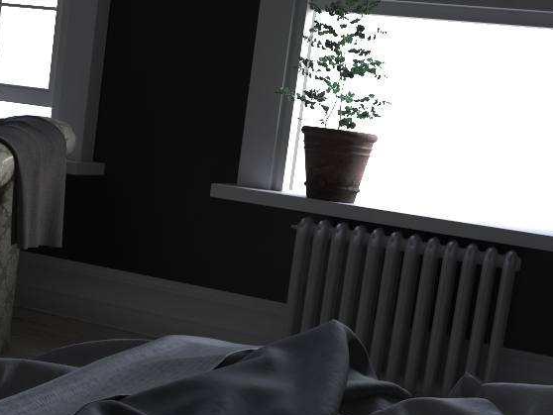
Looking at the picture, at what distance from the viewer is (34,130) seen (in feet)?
12.4

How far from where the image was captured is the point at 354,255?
4095mm

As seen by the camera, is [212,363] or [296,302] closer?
[212,363]

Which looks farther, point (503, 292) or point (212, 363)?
point (503, 292)

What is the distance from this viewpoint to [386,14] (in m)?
4.34

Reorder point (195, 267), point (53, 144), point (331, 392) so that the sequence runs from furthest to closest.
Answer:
point (195, 267) > point (53, 144) > point (331, 392)

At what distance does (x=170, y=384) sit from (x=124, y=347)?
0.48m

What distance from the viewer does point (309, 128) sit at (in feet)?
13.8

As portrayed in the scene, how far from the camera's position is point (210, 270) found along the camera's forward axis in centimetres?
474

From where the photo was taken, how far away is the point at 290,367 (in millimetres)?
1630

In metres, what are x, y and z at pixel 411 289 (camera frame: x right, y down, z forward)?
(0.63, 0.39, 4.12)

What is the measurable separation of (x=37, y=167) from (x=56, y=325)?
140 centimetres

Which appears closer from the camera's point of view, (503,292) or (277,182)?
(503,292)

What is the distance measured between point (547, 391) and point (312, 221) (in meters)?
2.70

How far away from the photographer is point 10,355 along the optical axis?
4.10 metres

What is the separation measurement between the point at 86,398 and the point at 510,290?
283 cm

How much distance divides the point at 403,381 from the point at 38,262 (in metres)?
2.26

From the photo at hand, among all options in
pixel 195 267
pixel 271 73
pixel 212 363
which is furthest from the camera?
pixel 195 267

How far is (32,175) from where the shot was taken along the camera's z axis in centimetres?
365

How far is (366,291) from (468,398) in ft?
8.08

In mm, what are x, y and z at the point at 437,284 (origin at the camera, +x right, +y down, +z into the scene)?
(793, 383, 4357)

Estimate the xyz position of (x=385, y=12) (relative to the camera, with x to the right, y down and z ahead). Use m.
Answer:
(0.53, -0.95, 4.34)

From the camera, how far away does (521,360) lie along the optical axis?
13.8 ft
